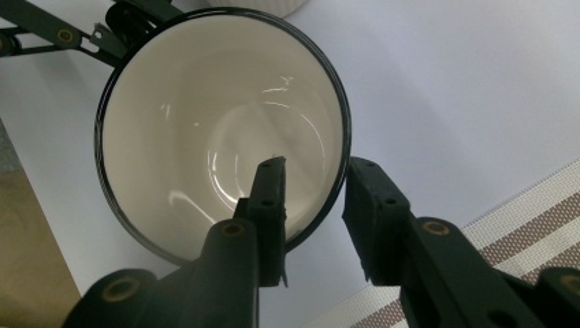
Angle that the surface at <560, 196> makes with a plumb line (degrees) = 89
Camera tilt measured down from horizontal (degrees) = 81
